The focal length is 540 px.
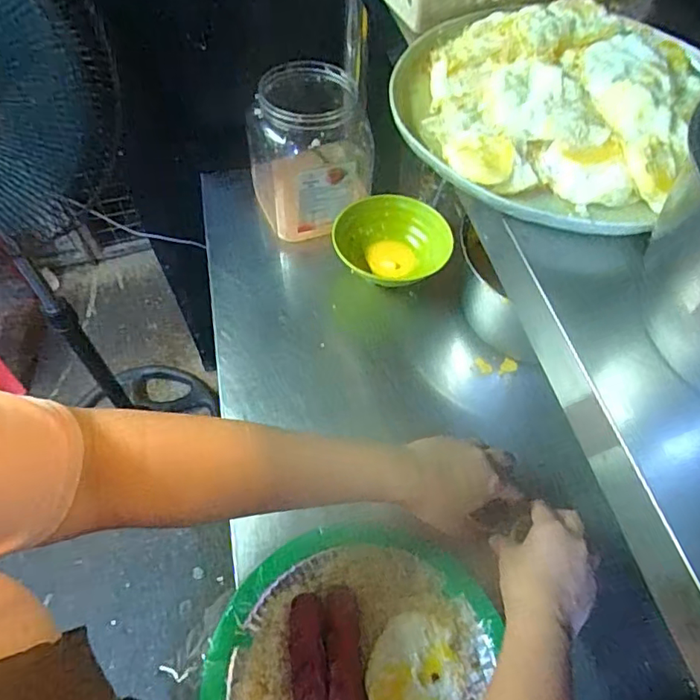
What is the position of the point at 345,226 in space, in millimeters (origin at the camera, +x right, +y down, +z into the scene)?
(-6, -163, 708)

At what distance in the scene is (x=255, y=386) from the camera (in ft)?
1.989

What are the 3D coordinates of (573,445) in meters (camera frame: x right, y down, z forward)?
(0.242, 0.104, 0.581)

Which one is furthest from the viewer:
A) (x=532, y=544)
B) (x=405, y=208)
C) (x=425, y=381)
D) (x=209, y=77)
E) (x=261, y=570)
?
(x=209, y=77)

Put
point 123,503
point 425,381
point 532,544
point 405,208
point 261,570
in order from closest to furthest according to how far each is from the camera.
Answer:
point 123,503, point 532,544, point 261,570, point 425,381, point 405,208

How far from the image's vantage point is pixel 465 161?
1.135 ft

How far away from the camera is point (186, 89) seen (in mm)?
836

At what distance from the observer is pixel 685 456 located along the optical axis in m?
0.326

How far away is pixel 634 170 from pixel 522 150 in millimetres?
69

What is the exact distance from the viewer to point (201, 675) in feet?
1.443

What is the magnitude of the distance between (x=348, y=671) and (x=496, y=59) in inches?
19.15

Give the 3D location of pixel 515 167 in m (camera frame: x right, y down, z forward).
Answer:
(0.105, -0.115, 0.339)

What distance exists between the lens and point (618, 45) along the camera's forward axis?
0.392 meters

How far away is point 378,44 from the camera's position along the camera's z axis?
0.647m

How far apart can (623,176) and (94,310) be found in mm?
1602

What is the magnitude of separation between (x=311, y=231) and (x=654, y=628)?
22.31 inches

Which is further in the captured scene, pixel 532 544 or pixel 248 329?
pixel 248 329

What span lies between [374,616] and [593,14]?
1.716 feet

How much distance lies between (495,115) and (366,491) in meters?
0.289

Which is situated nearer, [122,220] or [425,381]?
[425,381]

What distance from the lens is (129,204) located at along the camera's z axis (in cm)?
86.7

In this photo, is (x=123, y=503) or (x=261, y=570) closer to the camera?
(x=123, y=503)

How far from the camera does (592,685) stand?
0.484m
